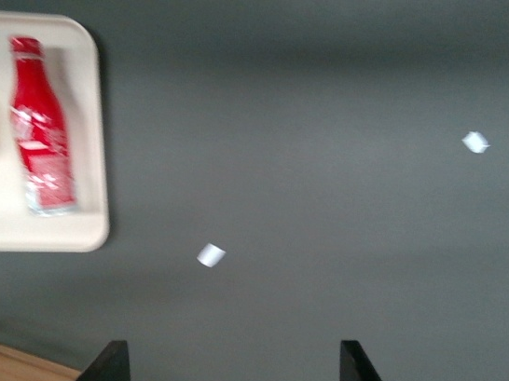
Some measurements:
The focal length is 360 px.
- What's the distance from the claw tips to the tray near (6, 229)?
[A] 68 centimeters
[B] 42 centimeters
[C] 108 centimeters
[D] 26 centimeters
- B
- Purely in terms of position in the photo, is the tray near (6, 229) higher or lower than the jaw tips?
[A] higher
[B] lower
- A
